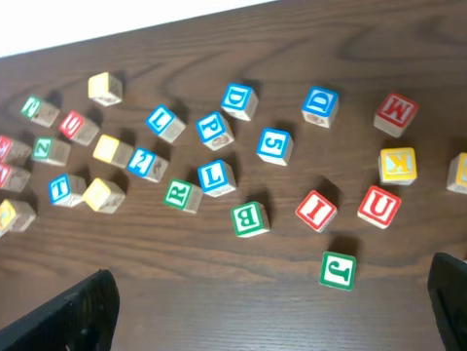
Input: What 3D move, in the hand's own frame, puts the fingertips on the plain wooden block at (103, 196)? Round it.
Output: 19cm to the left; 11cm down; 26cm forward.
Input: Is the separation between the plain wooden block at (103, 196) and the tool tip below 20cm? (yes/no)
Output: No.
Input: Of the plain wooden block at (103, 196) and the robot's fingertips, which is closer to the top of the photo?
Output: The plain wooden block at (103, 196).
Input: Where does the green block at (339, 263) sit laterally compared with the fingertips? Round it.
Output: 7cm to the right.
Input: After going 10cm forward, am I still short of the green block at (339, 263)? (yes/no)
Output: Yes.
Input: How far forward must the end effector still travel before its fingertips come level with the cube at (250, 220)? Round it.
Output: 20cm.
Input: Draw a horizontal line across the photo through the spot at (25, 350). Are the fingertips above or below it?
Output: Above.
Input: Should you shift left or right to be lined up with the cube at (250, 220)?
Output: Left.
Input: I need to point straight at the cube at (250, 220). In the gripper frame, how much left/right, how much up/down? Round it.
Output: 1cm to the left; 11cm down.
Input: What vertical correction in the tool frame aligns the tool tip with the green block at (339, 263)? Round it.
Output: 13cm down.
